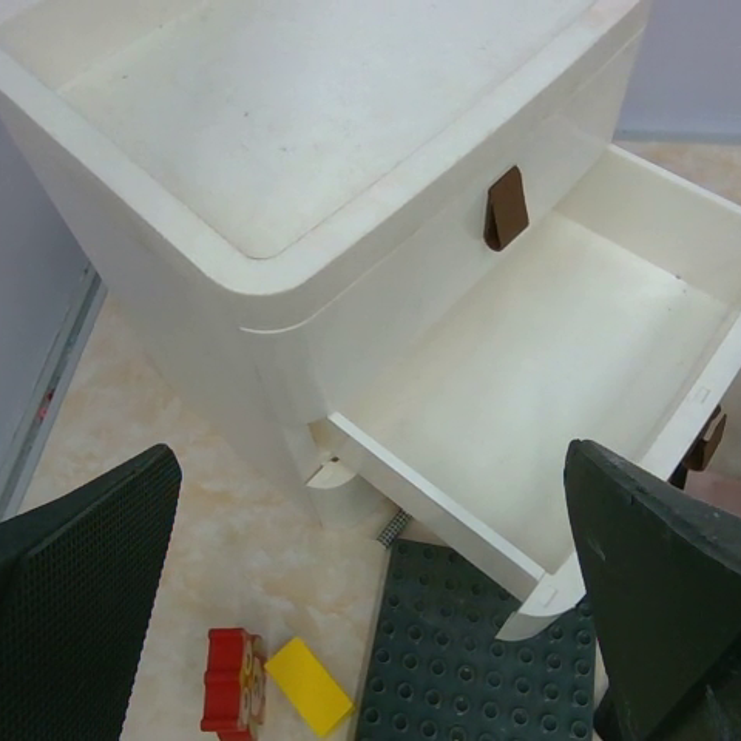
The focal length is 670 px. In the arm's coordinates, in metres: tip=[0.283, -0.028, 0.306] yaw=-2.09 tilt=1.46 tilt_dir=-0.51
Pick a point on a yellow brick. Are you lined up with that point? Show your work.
Yellow brick: at (298, 672)
Where the gripper would land if lowered vertically: (397, 675)
Error right in the picture ~ -0.055 m
Error up in the picture ~ 0.000 m
Picture right, in the arm's axes = (cos(yaw), sin(yaw)) = (cos(-2.09), sin(-2.09)) = (-0.496, -0.868)
Picture up, in the arm's axes = (-sin(yaw), cos(yaw)) = (0.868, -0.496)
Move = error right * picture right + error up * picture up = -0.055 * (-0.496, -0.868) + 0.000 * (0.868, -0.496) = (0.027, 0.048) m
New position = tip + move = (0.283, -0.028) + (0.027, 0.048) = (0.310, 0.020) m
Distance to move = sqrt(0.027**2 + 0.048**2) = 0.055 m
Lined up (within 0.02 m)? 0.055 >= 0.02, so no
